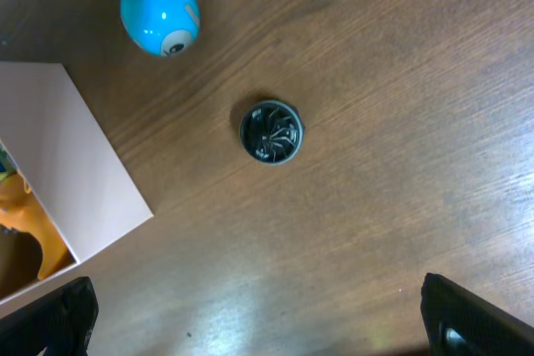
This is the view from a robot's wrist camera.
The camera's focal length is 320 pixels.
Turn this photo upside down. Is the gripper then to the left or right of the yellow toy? Left.
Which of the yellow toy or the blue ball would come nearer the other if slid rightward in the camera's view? The yellow toy.
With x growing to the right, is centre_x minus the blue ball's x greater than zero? Yes.
